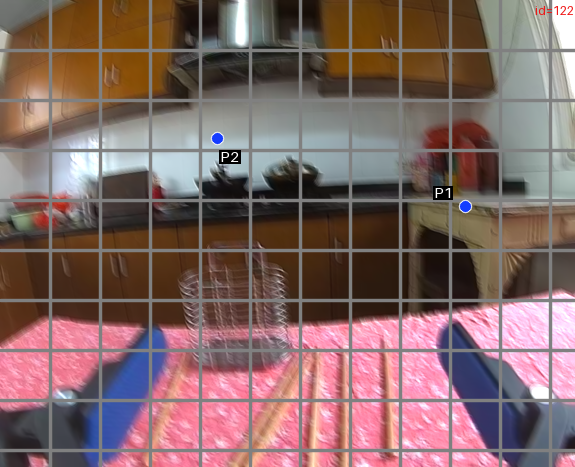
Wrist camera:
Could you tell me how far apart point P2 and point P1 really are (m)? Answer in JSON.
{"result_m": 1.587}
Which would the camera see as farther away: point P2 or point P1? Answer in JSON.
{"result": "point P2"}
